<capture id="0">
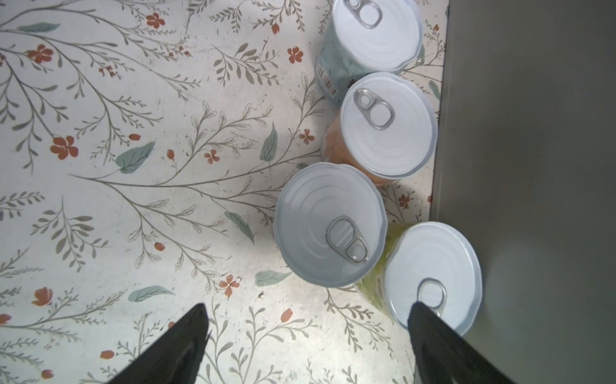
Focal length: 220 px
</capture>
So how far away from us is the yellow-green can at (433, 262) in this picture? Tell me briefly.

Close to 14.9 cm.

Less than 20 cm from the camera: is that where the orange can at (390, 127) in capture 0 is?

yes

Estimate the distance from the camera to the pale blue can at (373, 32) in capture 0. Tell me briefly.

I'd estimate 16.4 cm.

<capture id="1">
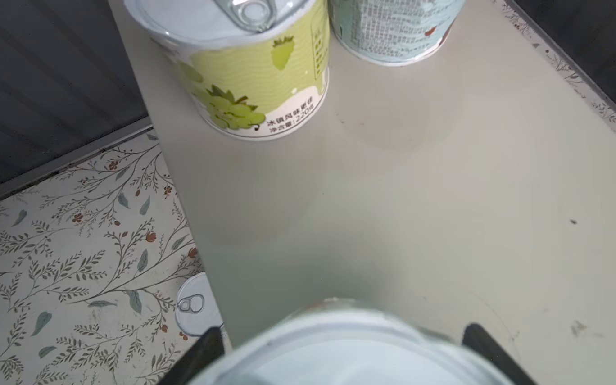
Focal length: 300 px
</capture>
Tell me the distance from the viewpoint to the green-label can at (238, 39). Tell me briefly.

It's about 10.0 cm away.

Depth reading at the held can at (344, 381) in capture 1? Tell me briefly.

Estimated at 7.2 cm.

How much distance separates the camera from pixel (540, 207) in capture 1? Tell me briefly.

Around 13.3 cm.

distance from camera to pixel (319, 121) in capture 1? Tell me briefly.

I'd estimate 15.9 cm.

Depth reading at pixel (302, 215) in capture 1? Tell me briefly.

14.5 cm or so.

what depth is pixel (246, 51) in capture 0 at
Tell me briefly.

20.6 cm, roughly.

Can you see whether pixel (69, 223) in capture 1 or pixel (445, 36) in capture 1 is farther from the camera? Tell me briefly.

The farther one is pixel (69, 223) in capture 1.

